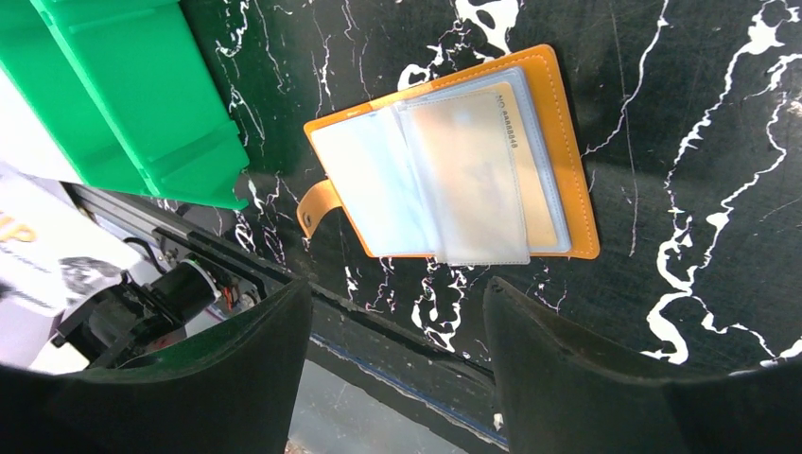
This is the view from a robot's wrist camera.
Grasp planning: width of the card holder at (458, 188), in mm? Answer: 104
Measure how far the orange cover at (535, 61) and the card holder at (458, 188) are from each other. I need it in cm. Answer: 7.4
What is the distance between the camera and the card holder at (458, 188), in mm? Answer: 216
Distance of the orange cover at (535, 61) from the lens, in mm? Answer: 162
